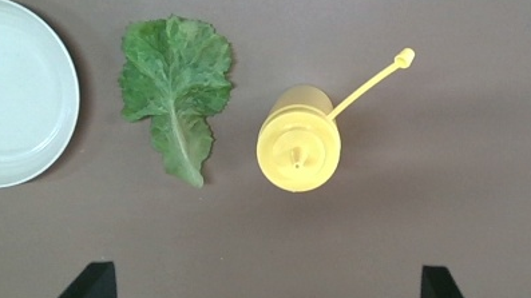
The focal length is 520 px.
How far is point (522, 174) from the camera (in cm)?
54.5
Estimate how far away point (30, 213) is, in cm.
56.0
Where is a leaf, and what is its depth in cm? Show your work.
Location: (175, 84)
Edges: (152, 145), (190, 20)
Size in pixels = √((190 - 152)² + (145 - 20)²) = 131 px
Actual size ≈ 13.6 cm
Distance = focal length × actual size / size in pixels = 520 × 13.6 / 131 = 54.0 cm
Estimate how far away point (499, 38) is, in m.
0.528
